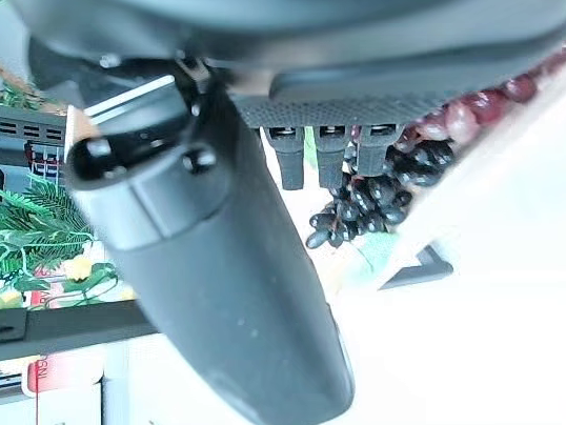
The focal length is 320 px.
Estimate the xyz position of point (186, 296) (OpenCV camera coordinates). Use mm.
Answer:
(-20, 17, 65)

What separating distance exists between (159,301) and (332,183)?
0.401ft

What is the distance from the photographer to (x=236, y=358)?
3.01 inches

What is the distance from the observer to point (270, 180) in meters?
0.073

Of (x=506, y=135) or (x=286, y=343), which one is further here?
(x=506, y=135)

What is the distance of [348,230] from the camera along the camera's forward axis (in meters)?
0.263

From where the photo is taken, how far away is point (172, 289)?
64mm

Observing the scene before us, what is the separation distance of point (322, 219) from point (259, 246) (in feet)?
0.673

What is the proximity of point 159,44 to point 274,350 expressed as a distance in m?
0.069

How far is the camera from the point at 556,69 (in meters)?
0.184

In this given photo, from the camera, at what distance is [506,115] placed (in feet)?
0.666

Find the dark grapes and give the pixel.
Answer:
(369, 201)

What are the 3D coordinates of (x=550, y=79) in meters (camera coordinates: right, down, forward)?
(0.159, -0.079, 0.186)

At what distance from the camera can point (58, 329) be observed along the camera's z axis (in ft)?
1.047

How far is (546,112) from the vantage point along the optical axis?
0.187m

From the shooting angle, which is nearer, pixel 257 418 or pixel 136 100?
pixel 136 100

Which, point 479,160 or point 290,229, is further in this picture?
point 479,160

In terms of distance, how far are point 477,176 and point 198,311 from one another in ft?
0.702
